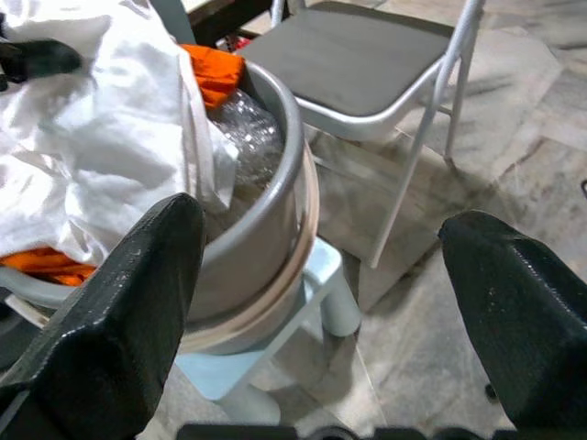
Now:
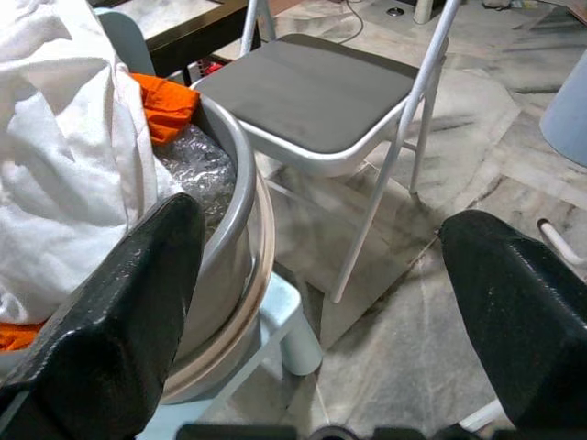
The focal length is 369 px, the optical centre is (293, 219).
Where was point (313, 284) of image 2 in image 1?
[349, 251]
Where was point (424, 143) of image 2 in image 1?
[459, 107]
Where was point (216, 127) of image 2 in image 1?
[262, 91]
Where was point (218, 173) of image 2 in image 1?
[266, 134]
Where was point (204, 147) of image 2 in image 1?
[251, 110]
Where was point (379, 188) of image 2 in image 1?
[413, 155]
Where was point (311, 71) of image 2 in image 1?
[343, 37]
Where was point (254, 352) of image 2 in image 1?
[299, 308]
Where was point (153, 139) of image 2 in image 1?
[205, 103]
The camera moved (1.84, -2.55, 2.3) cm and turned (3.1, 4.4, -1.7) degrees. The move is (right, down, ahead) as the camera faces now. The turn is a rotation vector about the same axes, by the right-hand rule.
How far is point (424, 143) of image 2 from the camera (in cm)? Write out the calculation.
In image 1: (459, 107)
Lens distortion: small
Without the rotation = (459, 107) rotated by (-3.1, -4.4, 1.7) degrees = (427, 136)
Parallax in y = 136 - 143 = -7 px, too small to triangulate
Estimated depth: about 86.8 cm
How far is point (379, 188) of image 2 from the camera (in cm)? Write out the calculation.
In image 1: (413, 155)
Lens distortion: small
Without the rotation = (413, 155) rotated by (-3.1, -4.4, 1.7) degrees = (383, 180)
Parallax in y = 180 - 188 = -8 px, too small to triangulate
Estimated depth: about 73.4 cm
